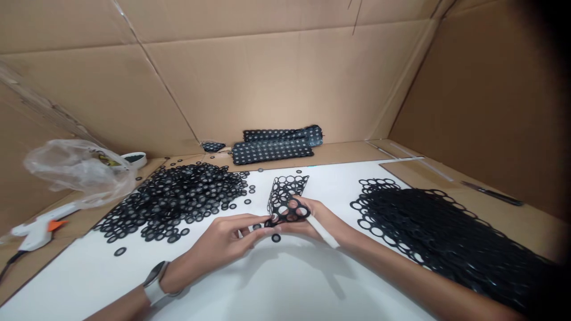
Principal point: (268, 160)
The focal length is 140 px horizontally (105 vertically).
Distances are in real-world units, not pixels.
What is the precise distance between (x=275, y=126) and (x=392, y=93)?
0.417 m

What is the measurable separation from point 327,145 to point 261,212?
0.462 metres

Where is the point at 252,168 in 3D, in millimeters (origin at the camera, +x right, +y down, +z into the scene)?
(-56, 38, 506)

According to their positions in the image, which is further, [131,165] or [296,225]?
[131,165]

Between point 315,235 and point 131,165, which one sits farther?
point 131,165

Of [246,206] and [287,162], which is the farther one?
[287,162]

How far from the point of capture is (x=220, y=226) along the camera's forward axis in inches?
8.87

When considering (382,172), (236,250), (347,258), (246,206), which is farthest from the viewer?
(382,172)

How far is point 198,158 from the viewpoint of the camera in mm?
596

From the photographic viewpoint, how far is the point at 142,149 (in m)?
0.592

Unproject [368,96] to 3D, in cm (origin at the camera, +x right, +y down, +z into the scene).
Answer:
(34.6, -29.2, 48.8)

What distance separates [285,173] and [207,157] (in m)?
0.345

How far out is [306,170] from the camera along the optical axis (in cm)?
48.8

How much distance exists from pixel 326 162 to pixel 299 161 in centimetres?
9.3

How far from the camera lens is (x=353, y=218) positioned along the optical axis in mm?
319

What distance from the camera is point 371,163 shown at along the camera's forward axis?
1.630 feet

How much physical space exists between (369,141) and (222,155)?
669mm

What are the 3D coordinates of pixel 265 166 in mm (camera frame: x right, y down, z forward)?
(-8, 26, 510)

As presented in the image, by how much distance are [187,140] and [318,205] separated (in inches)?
22.18

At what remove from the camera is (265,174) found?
0.480 meters

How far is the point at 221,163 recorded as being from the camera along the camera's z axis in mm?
552

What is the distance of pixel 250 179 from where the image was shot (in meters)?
0.460

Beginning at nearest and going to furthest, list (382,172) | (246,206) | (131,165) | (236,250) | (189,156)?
(236,250)
(246,206)
(382,172)
(131,165)
(189,156)
